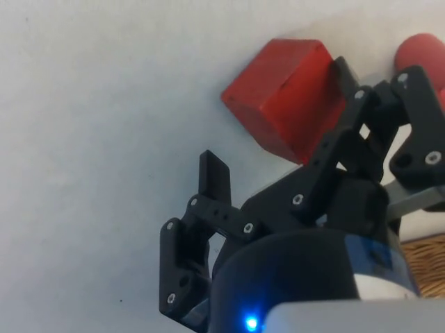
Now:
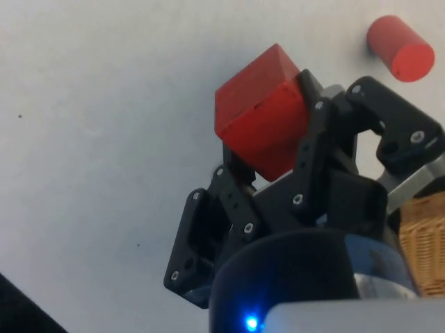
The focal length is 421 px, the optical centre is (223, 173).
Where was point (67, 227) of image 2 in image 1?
[36, 284]
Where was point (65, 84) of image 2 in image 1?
[19, 126]
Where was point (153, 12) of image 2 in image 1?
[124, 37]
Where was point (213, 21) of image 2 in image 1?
[202, 46]
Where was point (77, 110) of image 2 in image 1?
[36, 156]
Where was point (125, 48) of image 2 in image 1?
[91, 82]
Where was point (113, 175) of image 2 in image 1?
[86, 226]
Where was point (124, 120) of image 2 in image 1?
[95, 165]
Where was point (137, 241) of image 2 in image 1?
[119, 296]
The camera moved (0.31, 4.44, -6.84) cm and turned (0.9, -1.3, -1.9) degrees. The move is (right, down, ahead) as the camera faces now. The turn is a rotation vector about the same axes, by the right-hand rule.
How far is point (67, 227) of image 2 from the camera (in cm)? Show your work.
In image 1: (36, 284)
Lens distortion: small
Without the rotation = (36, 284) rotated by (-0.9, 1.3, 1.9) degrees = (43, 284)
Parallax in y = 284 - 227 = 57 px
Pixels from centre = 284 - 173 = 111 px
Depth = (focal length * move down - pixels from centre * move ahead) / parallax = (421 * 4.44 - 111 * (-6.84)) / 57 = (1869.24 - (-759.24)) / 57 = 2628.48 / 57 = 46.1 cm
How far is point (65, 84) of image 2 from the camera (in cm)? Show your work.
In image 1: (19, 126)
Lens distortion: small
Without the rotation = (19, 126) rotated by (-0.9, 1.3, 1.9) degrees = (33, 127)
Parallax in y = 127 - 84 = 43 px
Pixels from centre = 127 - 173 = -46 px
Depth = (focal length * move down - pixels from centre * move ahead) / parallax = (421 * 4.44 - (-46) * (-6.84)) / 43 = (1869.24 - 314.64) / 43 = 1554.6 / 43 = 36.2 cm
